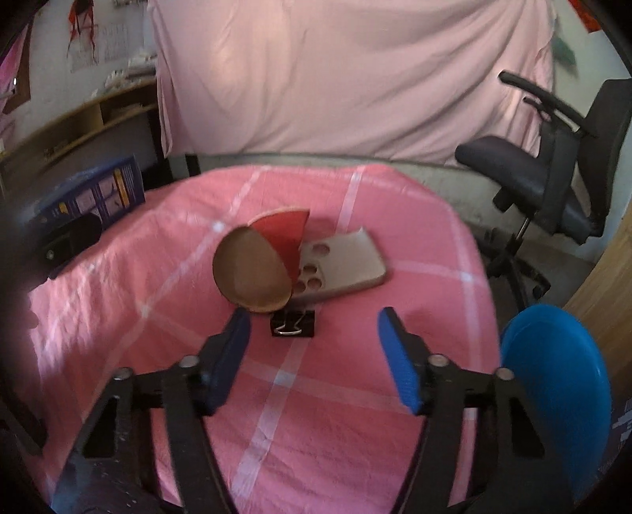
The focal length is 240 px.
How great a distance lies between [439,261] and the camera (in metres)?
0.159

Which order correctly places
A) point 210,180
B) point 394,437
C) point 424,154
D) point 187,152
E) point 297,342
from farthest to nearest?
point 187,152
point 424,154
point 210,180
point 297,342
point 394,437

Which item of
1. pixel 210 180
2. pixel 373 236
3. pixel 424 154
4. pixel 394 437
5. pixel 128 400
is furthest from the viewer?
pixel 424 154

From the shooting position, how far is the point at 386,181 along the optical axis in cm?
23.3

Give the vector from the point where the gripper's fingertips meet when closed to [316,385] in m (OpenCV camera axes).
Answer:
(0.001, 0.027, -0.026)

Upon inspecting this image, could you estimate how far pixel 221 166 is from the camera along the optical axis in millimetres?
1267

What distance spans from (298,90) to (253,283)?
3.322ft

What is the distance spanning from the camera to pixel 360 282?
150 millimetres

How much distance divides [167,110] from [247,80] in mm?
430

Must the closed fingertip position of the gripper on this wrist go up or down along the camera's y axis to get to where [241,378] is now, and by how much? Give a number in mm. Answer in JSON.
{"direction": "down", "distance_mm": 27}

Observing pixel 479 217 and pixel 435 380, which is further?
pixel 479 217

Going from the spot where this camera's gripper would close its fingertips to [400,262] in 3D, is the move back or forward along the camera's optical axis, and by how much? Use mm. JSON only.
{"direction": "forward", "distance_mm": 31}

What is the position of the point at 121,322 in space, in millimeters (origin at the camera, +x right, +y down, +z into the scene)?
(-131, 48, 122)

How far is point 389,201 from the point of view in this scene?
0.210 metres

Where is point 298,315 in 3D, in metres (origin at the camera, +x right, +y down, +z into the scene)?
(-0.008, 0.035, 0.134)

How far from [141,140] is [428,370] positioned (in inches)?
65.82

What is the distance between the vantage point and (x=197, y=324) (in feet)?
0.424

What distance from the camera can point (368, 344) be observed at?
119 millimetres

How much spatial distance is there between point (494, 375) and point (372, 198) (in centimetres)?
17.9

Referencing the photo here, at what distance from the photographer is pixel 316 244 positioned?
17.7cm

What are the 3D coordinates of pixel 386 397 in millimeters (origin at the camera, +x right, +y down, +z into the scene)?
(35, 68, 95)

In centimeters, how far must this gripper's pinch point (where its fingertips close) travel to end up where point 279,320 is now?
1.9

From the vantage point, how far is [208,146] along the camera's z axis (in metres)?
1.115

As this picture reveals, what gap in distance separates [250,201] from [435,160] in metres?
0.949

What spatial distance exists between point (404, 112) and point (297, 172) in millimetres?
814

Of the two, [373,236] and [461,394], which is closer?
[461,394]

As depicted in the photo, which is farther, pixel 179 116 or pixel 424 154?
pixel 179 116
